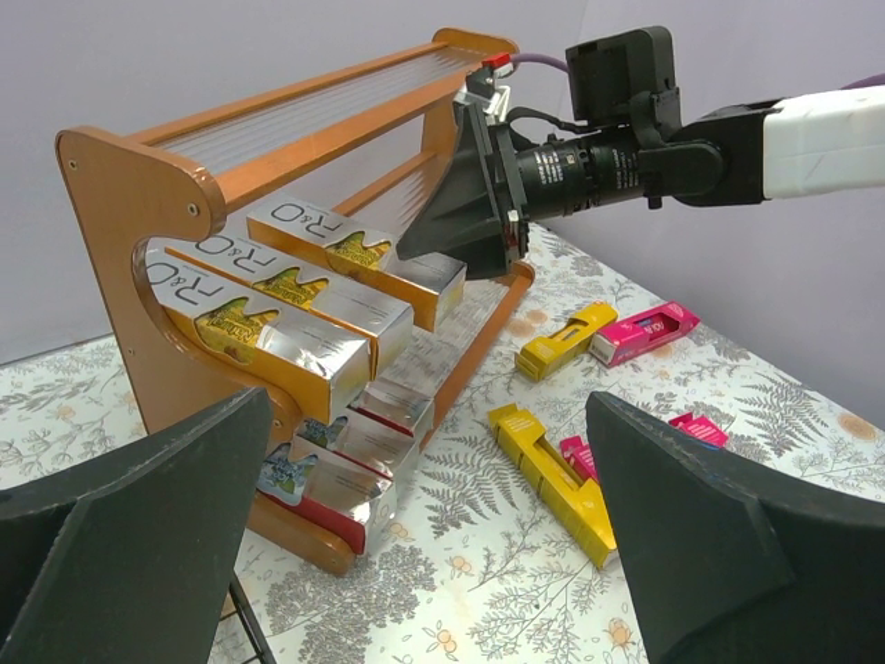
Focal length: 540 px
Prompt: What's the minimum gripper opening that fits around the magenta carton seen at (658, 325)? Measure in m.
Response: about 0.047 m

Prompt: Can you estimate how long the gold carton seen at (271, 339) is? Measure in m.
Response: about 0.145 m

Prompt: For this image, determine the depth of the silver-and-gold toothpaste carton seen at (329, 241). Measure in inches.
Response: about 17.0 in

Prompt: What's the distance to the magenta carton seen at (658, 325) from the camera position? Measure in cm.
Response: about 70.9 cm

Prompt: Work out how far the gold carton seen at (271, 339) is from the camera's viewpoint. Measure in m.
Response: about 0.333 m

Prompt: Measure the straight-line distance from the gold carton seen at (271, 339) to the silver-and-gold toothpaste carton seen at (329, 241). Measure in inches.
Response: about 5.0 in

